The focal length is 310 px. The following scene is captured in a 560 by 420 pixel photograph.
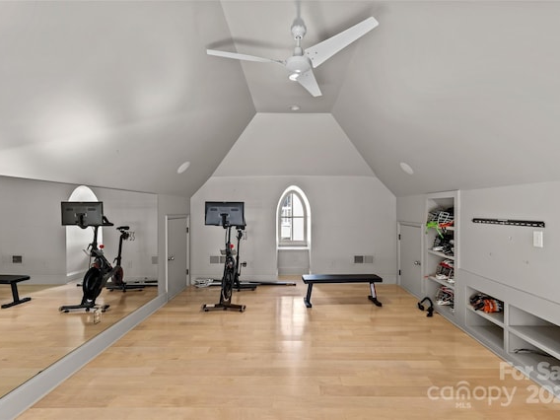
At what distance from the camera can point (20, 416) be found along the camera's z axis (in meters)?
2.54

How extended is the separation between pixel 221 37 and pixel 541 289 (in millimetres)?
3833

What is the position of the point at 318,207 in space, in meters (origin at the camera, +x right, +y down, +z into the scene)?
(0.87, -0.05, 6.96)

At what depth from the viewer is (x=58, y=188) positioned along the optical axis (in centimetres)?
311

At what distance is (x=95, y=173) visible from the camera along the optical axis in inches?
134

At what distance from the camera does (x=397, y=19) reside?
2525 mm

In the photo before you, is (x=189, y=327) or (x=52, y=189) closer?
(x=52, y=189)

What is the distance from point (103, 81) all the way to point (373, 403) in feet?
11.0

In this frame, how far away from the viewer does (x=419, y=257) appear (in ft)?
18.4

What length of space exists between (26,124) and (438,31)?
3051 millimetres

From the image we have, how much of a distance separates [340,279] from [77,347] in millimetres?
3692

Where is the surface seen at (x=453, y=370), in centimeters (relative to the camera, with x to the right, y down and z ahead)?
(173, 160, 311)

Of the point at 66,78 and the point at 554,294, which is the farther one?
the point at 554,294

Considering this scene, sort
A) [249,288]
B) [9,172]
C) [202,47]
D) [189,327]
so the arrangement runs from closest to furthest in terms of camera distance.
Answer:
1. [9,172]
2. [202,47]
3. [189,327]
4. [249,288]

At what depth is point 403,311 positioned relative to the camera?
4916 millimetres

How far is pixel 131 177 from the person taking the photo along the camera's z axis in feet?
13.4

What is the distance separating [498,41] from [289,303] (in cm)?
450

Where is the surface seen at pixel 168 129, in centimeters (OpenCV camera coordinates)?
(-131, -94, 372)

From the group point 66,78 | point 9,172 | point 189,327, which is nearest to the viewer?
point 66,78

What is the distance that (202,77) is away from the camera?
3.37m

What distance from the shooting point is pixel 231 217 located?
215 inches

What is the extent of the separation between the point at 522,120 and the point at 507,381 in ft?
7.75

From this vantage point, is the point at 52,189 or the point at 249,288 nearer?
the point at 52,189
